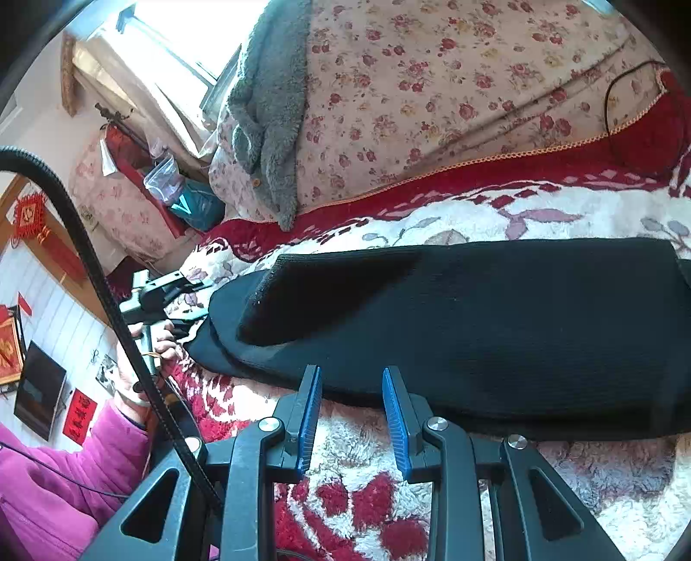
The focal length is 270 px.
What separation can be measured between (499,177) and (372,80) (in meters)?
0.305

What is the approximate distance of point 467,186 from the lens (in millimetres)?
289

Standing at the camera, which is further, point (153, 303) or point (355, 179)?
point (355, 179)

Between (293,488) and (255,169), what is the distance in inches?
29.47

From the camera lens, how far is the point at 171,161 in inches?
33.50

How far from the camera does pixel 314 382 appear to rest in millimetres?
108

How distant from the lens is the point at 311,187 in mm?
560

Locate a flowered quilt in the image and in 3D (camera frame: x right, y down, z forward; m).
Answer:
(432, 86), at (0.132, -0.343, 0.295)

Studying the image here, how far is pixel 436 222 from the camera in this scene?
250 mm

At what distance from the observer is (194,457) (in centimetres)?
5.7

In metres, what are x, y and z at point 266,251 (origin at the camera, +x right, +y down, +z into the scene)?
(-0.219, -0.147, 0.683)

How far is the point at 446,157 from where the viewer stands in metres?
0.343

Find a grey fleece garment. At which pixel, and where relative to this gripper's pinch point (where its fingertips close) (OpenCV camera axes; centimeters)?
[268,108], offset (-19.3, -51.5, 36.4)

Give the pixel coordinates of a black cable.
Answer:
(607, 109)

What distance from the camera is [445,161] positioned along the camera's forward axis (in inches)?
13.76

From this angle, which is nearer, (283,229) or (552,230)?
(552,230)

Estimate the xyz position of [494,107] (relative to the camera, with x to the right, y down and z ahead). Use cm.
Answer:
(20.2, -27.4, 24.7)

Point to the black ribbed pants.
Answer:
(497,328)

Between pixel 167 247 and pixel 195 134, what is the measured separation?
2.698 feet

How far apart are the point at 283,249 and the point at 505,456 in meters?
0.517

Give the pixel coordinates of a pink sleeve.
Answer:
[108,453]

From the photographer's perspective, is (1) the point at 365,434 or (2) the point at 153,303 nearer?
(1) the point at 365,434
